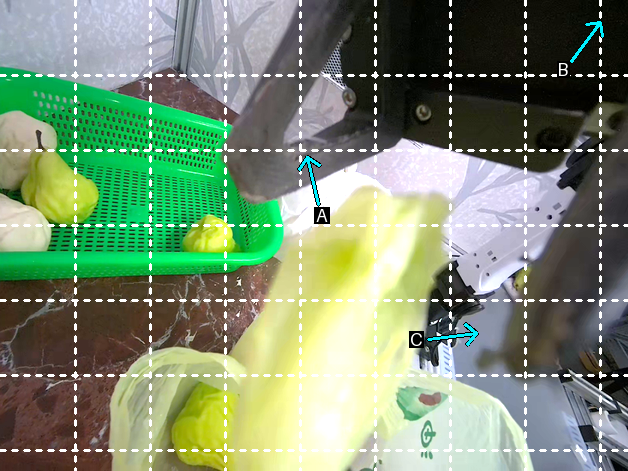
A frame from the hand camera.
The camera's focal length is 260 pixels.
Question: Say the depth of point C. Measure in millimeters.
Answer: 651 mm.

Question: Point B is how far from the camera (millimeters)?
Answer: 65 mm.

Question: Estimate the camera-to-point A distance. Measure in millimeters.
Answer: 73 mm.

